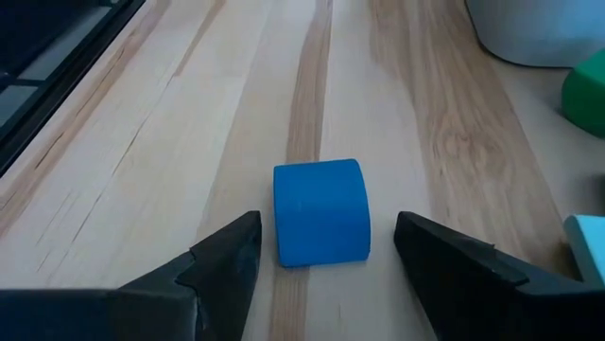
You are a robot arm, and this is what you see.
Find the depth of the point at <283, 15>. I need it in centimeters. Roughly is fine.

19 cm

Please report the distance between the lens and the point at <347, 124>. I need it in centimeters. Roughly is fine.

13 cm

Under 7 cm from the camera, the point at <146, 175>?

No

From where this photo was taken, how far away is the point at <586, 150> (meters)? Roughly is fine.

0.12 m

